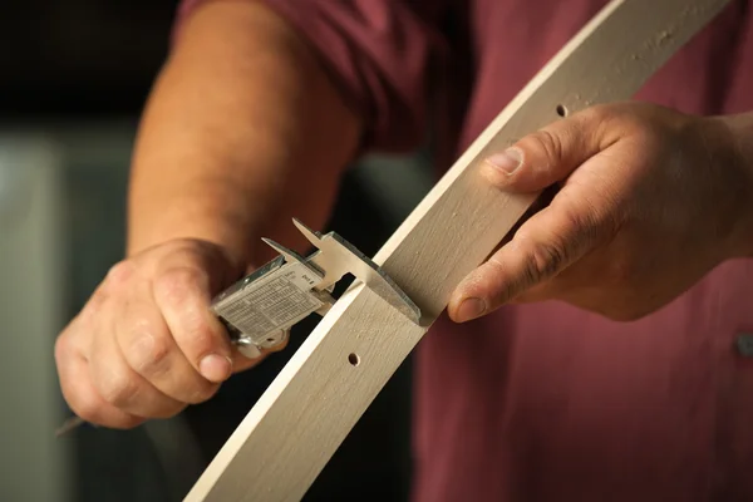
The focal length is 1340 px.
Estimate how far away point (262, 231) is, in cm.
83.1
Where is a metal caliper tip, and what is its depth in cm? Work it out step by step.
Location: (358, 266)
Endpoints: (293, 222), (419, 314)
Size in pixels = √((419 − 293)² + (314 − 222)²) = 156 px
Actual size ≈ 7.4 cm
Distance = focal length × actual size ÷ size in pixels = 1340 × 7.4 ÷ 156 = 63.6 cm
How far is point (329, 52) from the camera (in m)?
0.918
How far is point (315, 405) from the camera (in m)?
0.648
